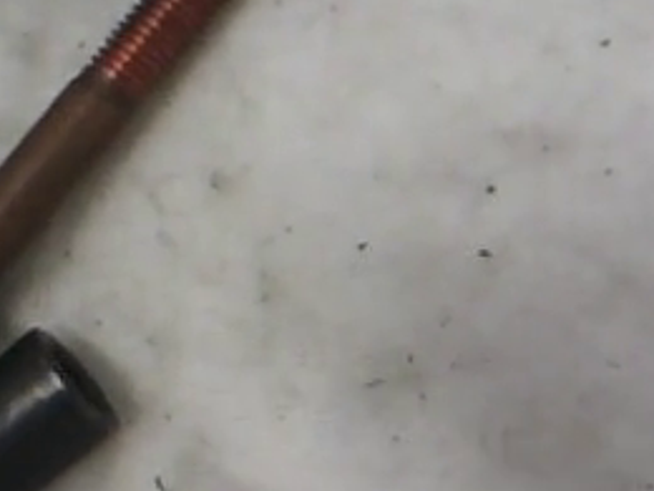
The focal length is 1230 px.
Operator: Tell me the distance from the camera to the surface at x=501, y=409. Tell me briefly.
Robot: I'd estimate 17 cm.
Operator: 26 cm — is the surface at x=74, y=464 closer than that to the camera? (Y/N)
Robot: Y
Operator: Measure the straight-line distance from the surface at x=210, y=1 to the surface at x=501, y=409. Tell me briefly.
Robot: approx 7 cm
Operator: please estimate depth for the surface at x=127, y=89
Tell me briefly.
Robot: Roughly 17 cm.
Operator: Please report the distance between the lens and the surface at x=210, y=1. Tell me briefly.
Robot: I'd say 17 cm.
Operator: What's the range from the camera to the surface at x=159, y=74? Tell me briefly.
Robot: Close to 17 cm.
